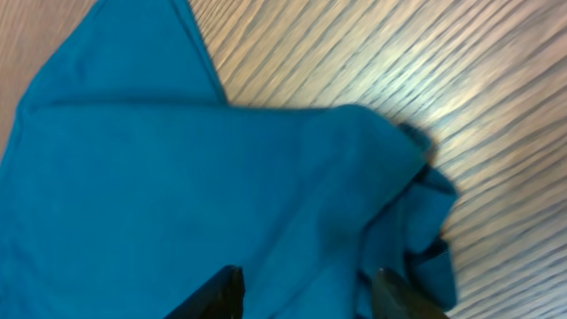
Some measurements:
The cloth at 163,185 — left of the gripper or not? Yep
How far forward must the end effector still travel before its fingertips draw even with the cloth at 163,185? The cloth at 163,185 is 14.0 cm ahead.
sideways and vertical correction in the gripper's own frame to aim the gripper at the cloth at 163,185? It's 10.8 cm to the left and 4.2 cm down.
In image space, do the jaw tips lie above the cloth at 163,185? Nope.
